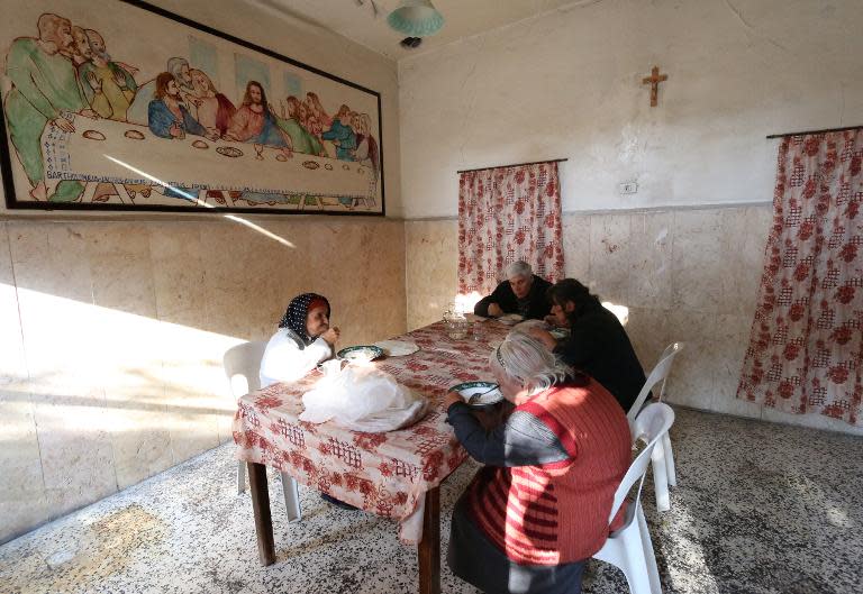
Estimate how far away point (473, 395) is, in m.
1.62
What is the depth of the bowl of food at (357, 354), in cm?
211.1
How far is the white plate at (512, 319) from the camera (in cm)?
292.3
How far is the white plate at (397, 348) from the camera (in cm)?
226.4
